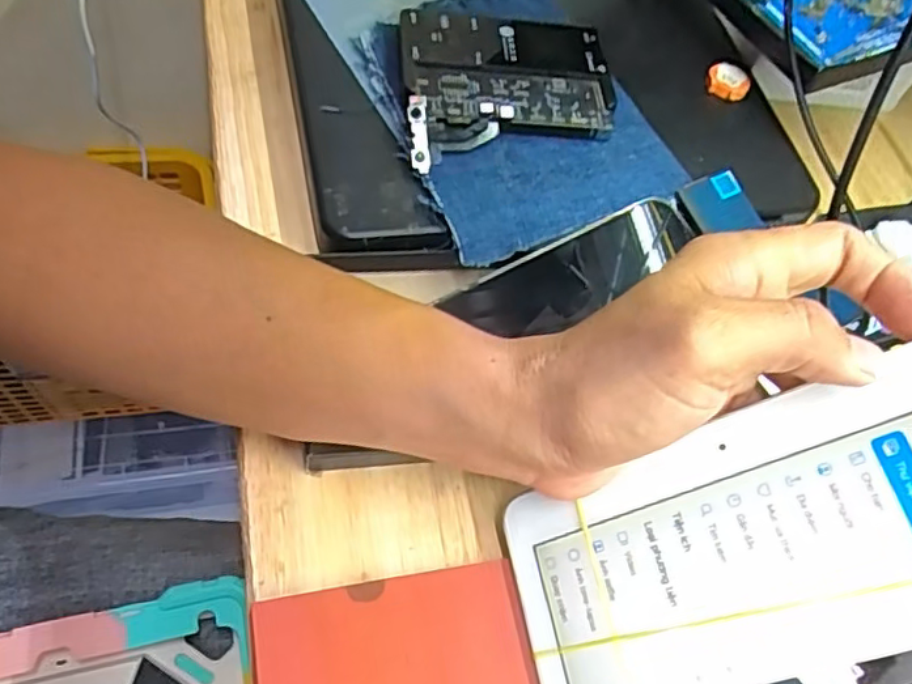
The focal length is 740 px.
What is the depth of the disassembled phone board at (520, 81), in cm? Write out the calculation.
Edge pixels: (404, 88), (614, 89)
Actual span ≈ 10.3 cm
Apparent span = √((614 - 404)² + (89 - 88)²) = 210 px
Distance from the camera = focal length × actual span / apparent span = 740 × 10.3 / 210 = 36.3 cm
